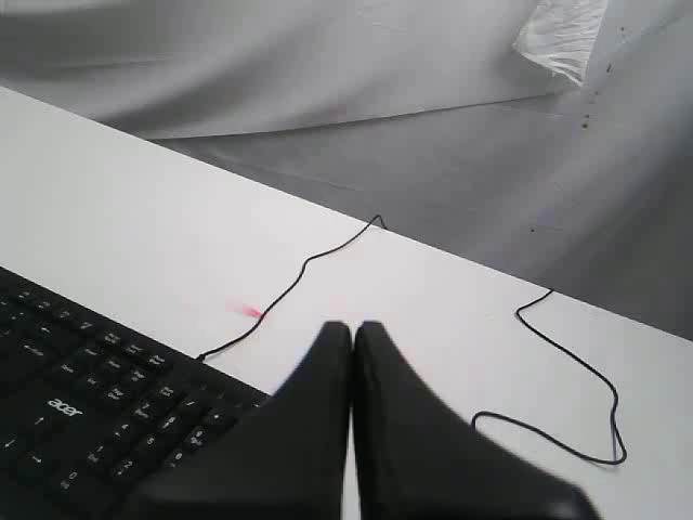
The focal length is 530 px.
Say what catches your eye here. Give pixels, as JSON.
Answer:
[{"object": "cable", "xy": [297, 282]}]

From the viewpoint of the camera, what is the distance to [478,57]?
105.7 centimetres

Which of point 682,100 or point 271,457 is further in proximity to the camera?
point 682,100

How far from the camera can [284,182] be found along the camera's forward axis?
50.35 inches

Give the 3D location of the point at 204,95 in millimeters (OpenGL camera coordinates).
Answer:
(-329, 332, -1246)

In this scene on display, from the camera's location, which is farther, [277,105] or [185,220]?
[277,105]

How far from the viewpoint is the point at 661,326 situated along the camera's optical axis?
1153 millimetres

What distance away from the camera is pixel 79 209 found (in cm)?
57.2

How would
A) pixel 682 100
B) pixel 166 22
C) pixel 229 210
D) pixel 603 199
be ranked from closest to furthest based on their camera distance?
pixel 229 210
pixel 682 100
pixel 603 199
pixel 166 22

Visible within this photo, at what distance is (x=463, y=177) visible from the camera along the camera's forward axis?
1151 mm

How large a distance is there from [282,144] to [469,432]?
47.57 inches

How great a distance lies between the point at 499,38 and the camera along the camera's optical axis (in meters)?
1.035

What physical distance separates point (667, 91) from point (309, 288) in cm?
84.9

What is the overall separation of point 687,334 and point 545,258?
335 millimetres

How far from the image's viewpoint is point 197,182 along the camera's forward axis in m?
0.711

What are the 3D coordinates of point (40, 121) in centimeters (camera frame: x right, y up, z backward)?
(-43.6, 16.7, -77.0)

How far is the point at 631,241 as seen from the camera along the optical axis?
3.630 ft

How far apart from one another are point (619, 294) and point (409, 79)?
638 millimetres
